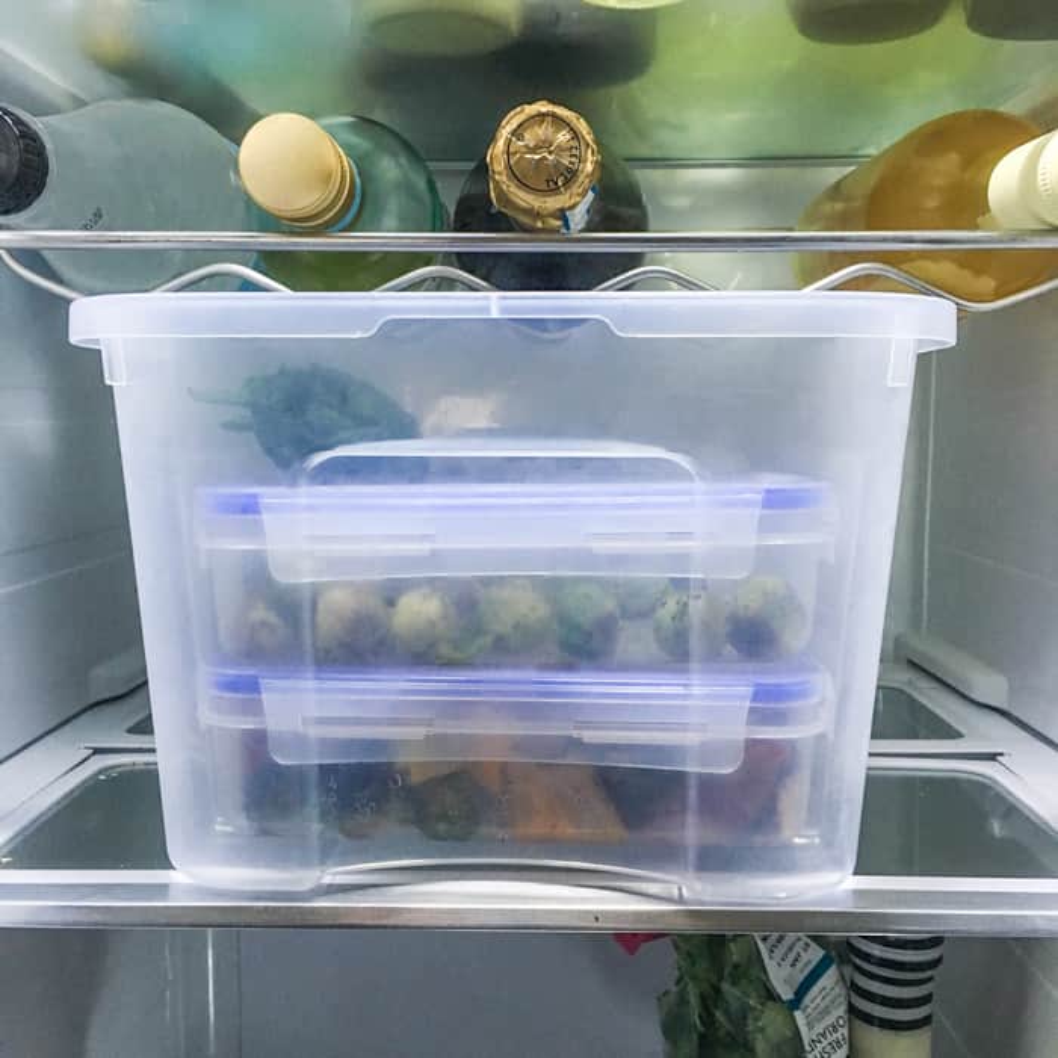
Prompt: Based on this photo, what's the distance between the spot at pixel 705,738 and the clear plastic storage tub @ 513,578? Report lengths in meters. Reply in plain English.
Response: The actual distance between the spot at pixel 705,738 and the clear plastic storage tub @ 513,578 is close to 0.086 meters.

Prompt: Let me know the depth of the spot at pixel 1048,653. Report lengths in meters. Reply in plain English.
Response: Along the camera's viewing axis, the spot at pixel 1048,653 is 0.625 meters out.

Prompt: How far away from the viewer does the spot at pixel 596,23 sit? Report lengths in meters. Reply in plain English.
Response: As far as I can tell, the spot at pixel 596,23 is 0.589 meters from the camera.

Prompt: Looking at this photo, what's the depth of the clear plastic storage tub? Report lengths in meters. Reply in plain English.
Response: The camera sees the clear plastic storage tub at a depth of 0.501 meters.

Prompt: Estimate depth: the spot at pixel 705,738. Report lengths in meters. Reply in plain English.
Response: In this image, the depth of the spot at pixel 705,738 is roughly 0.501 meters.

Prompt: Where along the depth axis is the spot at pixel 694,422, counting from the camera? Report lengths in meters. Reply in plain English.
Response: Measured from the camera, the spot at pixel 694,422 is 0.494 meters away.

